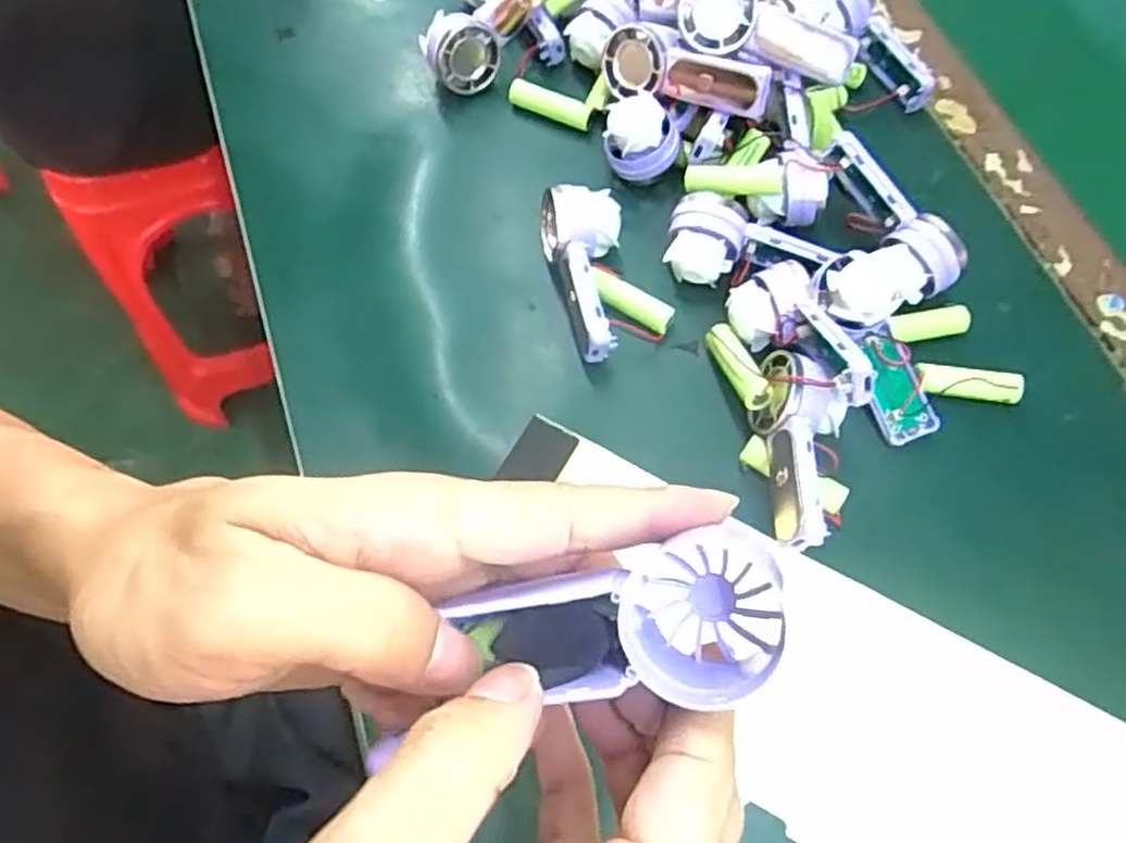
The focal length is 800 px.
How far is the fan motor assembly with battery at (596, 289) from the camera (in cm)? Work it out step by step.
Edges: (547, 188), (614, 349)
Physical size: about 8.8 cm
Size in pixels = sqrt((614 - 547)^2 + (349 - 188)^2) = 174 px
Depth = focal length * physical size / size in pixels = 800 * 8.8 / 174 = 40.5 cm
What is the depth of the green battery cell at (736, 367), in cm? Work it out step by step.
Edges: (711, 326), (764, 407)
Physical size: about 4.6 cm
Size in pixels = sqrt((764 - 711)^2 + (407 - 326)^2) = 97 px
Depth = focal length * physical size / size in pixels = 800 * 4.6 / 97 = 37.9 cm
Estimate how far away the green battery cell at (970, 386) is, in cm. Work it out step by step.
Edges: (919, 376), (1025, 389)
Physical size: about 5.2 cm
Size in pixels = sqrt((1025 - 919)^2 + (389 - 376)^2) = 107 px
Depth = focal length * physical size / size in pixels = 800 * 5.2 / 107 = 38.9 cm
